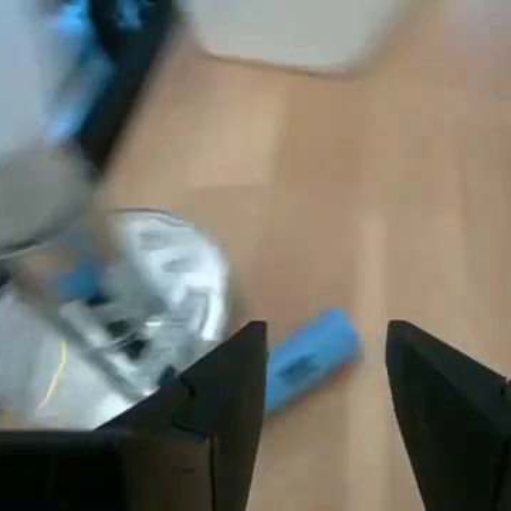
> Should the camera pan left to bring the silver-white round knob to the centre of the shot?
yes
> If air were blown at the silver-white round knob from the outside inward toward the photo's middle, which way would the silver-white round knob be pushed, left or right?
right
